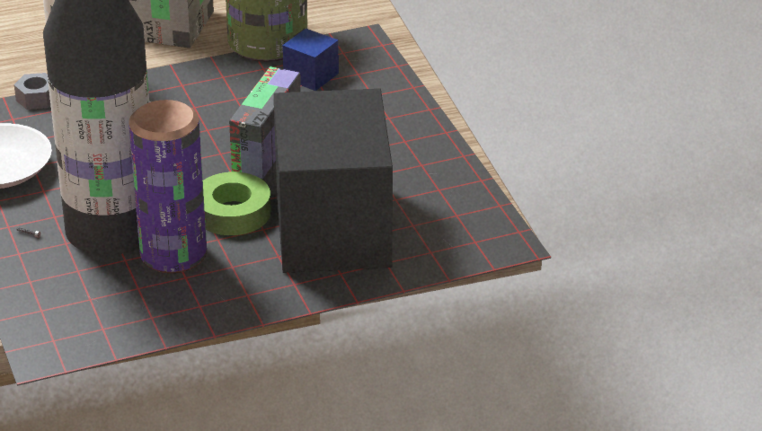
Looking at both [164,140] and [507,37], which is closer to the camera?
[164,140]

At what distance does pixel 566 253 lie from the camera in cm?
270.8

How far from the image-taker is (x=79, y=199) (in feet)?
5.241

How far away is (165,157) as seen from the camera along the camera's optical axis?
153.5cm

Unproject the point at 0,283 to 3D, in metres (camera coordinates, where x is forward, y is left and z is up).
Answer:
(1.595, 0.298, -0.053)

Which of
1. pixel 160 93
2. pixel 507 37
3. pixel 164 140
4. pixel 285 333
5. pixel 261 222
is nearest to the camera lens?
pixel 164 140

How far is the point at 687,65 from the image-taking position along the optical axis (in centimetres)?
308.5

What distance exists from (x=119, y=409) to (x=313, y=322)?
0.279m

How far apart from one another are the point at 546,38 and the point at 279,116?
158.9 cm

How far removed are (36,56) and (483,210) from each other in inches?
18.40

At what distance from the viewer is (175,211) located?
1566mm

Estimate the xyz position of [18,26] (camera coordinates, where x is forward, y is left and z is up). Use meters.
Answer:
(1.910, 0.340, 0.177)

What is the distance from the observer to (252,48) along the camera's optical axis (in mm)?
1848

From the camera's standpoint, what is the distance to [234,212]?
1639 millimetres

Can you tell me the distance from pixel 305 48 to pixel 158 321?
14.00 inches

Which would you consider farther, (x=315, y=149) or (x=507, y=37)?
(x=507, y=37)

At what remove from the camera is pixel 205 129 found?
69.65 inches
